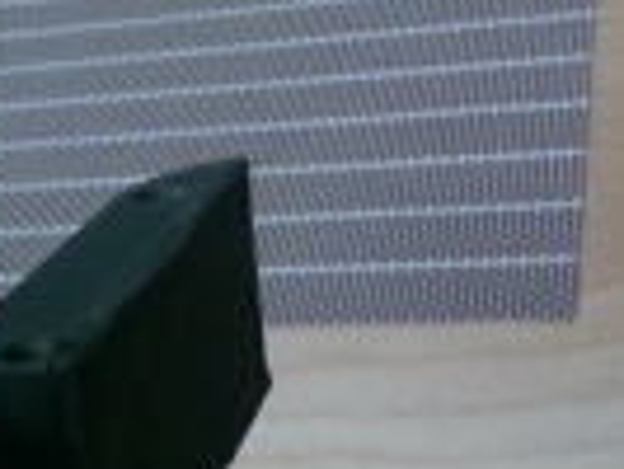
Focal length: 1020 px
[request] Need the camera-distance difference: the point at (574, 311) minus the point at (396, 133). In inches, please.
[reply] -1.5 in
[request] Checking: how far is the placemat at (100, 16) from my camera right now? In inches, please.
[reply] 11.4 in
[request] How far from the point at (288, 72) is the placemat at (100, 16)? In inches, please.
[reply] 2.6 in
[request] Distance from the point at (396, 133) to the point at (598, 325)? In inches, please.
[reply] 2.6 in
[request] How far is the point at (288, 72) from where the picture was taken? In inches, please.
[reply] 9.9 in
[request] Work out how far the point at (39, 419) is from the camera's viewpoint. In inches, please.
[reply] 2.8 in
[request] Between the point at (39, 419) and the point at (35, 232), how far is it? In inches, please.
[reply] 7.6 in
